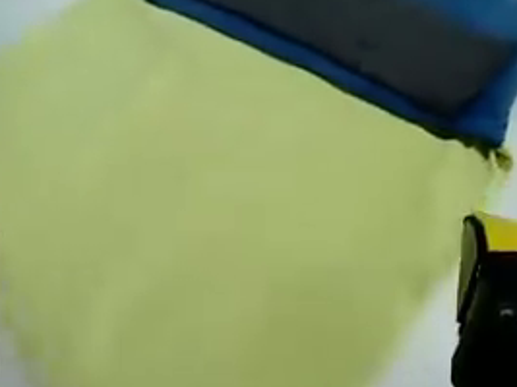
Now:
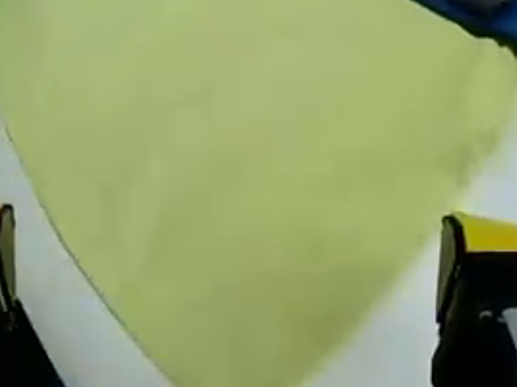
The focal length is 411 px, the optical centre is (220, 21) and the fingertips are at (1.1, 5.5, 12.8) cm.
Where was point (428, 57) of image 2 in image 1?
[386, 170]
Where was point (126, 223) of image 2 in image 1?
[89, 335]
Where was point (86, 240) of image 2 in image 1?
[56, 345]
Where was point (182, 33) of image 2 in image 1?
[132, 152]
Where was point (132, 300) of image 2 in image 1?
out of view
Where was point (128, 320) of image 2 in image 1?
out of view
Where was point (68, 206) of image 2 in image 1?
[36, 313]
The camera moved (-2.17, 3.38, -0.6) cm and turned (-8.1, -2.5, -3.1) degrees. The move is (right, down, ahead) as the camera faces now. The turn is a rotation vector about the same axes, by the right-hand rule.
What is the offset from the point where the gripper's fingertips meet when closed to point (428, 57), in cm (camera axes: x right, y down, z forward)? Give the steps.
In image 1: (386, 170)
Lens distortion: too large to triangulate
Estimated depth ≈ 19.7 cm
Right of the camera ≈ 11.0 cm
Down from the camera ≈ 1.9 cm
Offset = (right, down, depth) − fingertips = (11.0, 1.9, 19.7) − (1.1, 5.5, 12.8) = (9.9, -3.6, 6.9) cm
If I closed now, would that point be between the fingertips? no
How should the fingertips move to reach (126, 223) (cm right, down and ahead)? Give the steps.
In image 1: (89, 335)
Lens distortion: too large to triangulate
Estimated depth ≈ 16.7 cm
Right of the camera ≈ -4.2 cm
Down from the camera ≈ 9.2 cm
Offset = (right, down, depth) − fingertips = (-4.2, 9.2, 16.7) − (1.1, 5.5, 12.8) = (-5.3, 3.7, 3.9) cm
If I closed now, would that point be between the fingertips? no
